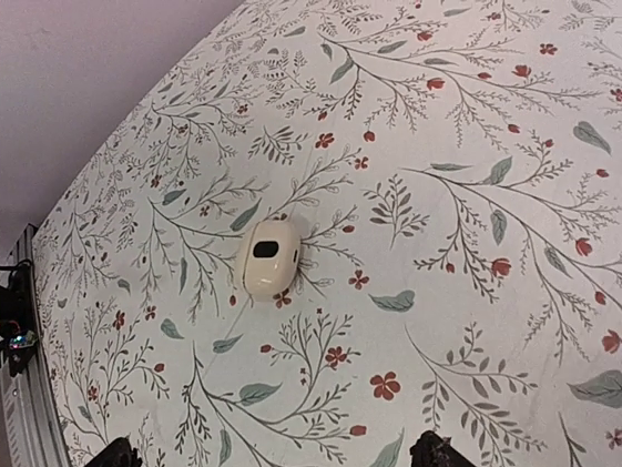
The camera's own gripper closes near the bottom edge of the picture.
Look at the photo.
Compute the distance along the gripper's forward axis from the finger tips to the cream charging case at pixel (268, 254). In the pointing direction, the distance still to close between the jaws and the cream charging case is 16.3 cm.
